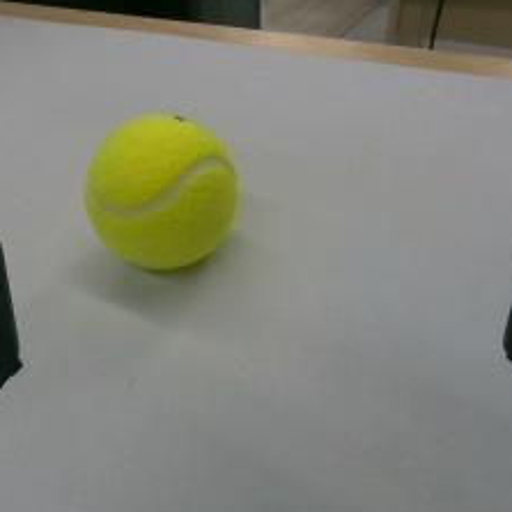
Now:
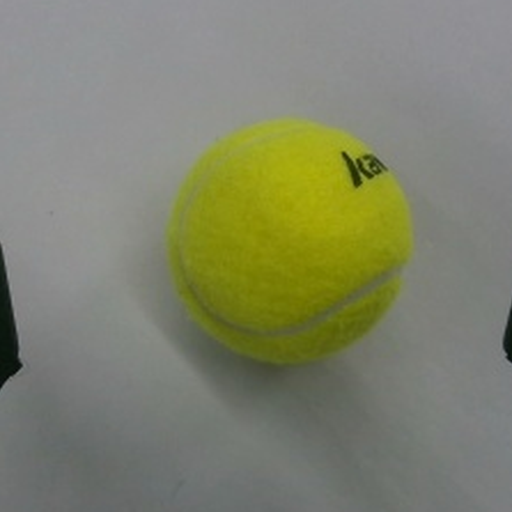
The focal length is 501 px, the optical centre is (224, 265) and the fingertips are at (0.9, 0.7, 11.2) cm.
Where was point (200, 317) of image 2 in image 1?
[112, 235]
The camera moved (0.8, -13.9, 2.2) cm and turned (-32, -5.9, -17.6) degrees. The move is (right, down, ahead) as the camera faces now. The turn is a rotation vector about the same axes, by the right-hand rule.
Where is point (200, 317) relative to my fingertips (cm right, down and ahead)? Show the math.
In image 1: (112, 235)
Lens distortion: small
Without the rotation = (112, 235) rotated by (32, 5.9, 17.6) degrees = (213, -118)
Parallax in y = -118 - 317 = -435 px
Pixels from centre = -118 - 265 = -383 px
Depth = (focal length * move down - pixels from centre * move ahead) / parallax = (501 * (-13.9) - (-383) * 2.2) / (-435) = (-6963.9 - (-842.6)) / (-435) = -6121.3 / (-435) = 14.1 cm
Right of the camera = (x - centre x) * depth / focal length = (200 - 224) * 14.1 / 501 = -0.7 cm
Down from the camera = (y - centre y) * depth / focal length = (317 - 265) * 14.1 / 501 = 1.5 cm
From the fingertips = (right, down, depth) - fingertips = (-0.7, 1.5, 14.1) - (0.9, 0.7, 11.2) = (-1.6, 0.8, 2.9) cm
Between the fingers? no
